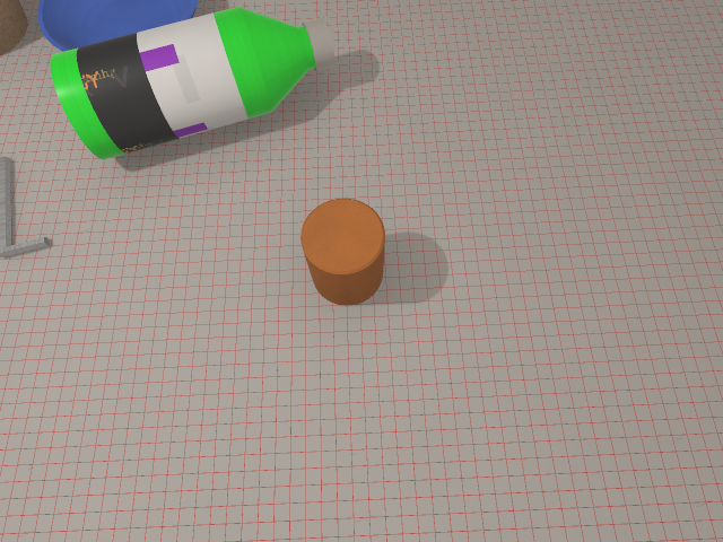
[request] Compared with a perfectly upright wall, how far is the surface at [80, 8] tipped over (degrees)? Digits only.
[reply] 52
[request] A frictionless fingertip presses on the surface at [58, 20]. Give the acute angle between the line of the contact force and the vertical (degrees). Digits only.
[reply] 50
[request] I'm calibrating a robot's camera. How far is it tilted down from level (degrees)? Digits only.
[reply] 68
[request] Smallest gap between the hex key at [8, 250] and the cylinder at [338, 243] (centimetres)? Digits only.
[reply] 16.6
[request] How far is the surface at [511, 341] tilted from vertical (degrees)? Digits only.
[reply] 90
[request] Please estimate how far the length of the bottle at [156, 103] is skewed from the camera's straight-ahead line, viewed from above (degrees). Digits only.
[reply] 74
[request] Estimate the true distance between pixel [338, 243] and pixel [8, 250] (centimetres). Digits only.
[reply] 21.2
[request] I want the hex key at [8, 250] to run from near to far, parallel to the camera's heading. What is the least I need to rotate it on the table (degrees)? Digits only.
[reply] 13
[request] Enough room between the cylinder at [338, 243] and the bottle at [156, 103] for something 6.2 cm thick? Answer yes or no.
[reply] Yes.
